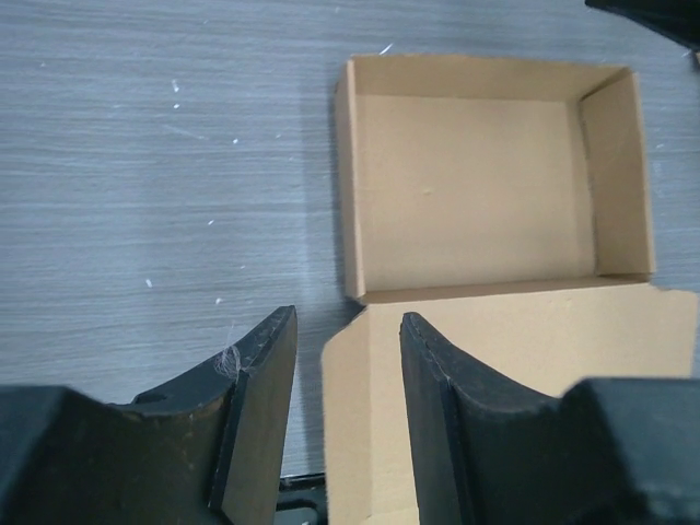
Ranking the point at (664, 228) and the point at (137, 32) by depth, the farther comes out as the point at (664, 228).
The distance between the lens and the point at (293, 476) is 35.8 cm.
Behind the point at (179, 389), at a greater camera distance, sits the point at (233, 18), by 29.1 cm.
